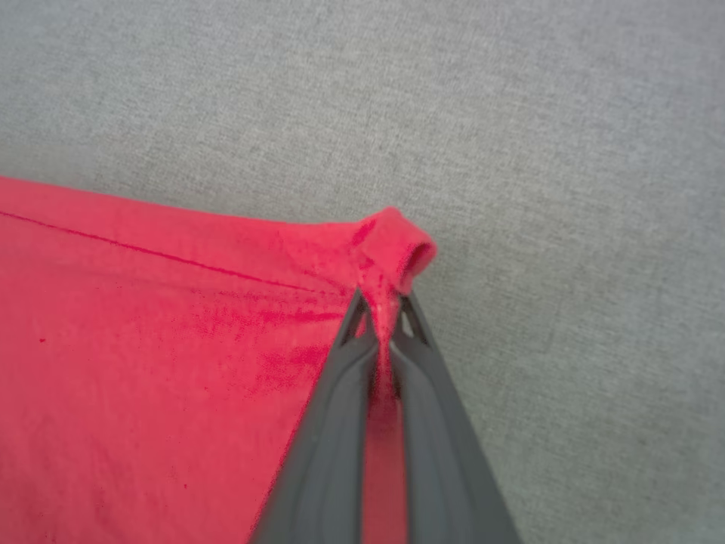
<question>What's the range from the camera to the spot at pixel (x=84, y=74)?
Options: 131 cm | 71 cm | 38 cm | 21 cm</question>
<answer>21 cm</answer>
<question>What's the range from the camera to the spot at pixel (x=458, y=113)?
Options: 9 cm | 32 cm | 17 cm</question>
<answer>17 cm</answer>
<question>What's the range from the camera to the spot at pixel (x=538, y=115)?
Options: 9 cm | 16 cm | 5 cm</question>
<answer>16 cm</answer>
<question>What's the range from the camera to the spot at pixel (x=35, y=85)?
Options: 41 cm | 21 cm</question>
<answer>21 cm</answer>
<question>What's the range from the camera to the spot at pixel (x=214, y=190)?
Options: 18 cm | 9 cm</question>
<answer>18 cm</answer>
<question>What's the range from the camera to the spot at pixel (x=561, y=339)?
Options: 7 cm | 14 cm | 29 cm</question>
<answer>14 cm</answer>
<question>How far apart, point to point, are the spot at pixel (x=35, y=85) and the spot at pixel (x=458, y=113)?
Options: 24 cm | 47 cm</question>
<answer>24 cm</answer>
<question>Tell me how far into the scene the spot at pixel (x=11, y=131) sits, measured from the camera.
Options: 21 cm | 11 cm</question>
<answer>21 cm</answer>
